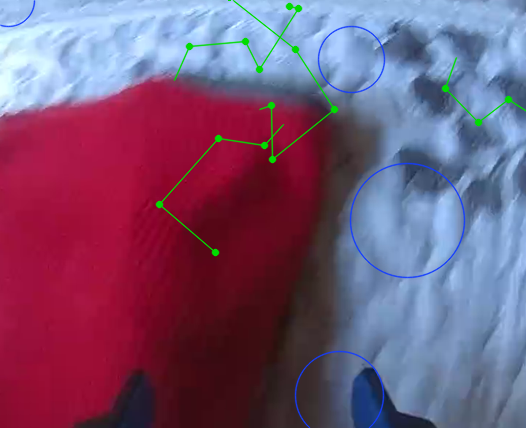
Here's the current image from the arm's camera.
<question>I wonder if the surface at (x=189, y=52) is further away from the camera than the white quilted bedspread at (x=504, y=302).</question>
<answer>Yes.</answer>
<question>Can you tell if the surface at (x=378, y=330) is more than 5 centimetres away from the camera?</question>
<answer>Yes.</answer>
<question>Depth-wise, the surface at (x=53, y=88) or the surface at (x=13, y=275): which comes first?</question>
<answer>The surface at (x=13, y=275).</answer>
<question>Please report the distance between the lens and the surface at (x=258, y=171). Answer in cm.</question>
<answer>13.8 centimetres.</answer>
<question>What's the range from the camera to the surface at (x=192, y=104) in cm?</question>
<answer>15.2 centimetres.</answer>
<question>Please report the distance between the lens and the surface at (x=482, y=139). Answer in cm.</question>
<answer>13.2 centimetres.</answer>
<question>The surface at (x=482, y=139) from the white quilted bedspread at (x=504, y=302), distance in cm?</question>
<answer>5.3 centimetres.</answer>
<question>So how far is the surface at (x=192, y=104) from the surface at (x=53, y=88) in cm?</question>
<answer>9.9 centimetres.</answer>
